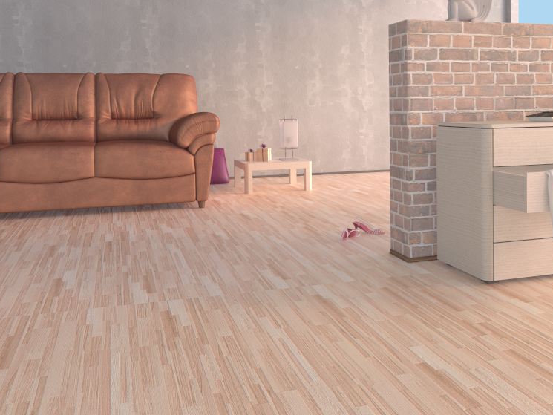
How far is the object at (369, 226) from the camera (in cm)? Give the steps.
Edges: (354, 217), (385, 233)
Physical size ≈ 18.6 cm
Size in the image = √((385 - 354)² + (233 - 217)²) = 35 px
Focal length ≈ 660 px
Distance from the camera = focal length · physical size / size in the image = 660 · 18.6 / 35 = 350.7 cm
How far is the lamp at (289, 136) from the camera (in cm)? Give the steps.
Edges: (286, 118), (287, 159)
Physical size ≈ 34.8 cm
Size in the image = √((287 - 286)² + (159 - 118)²) = 41 px
Distance from the camera = focal length · physical size / size in the image = 660 · 34.8 / 41 = 560.2 cm
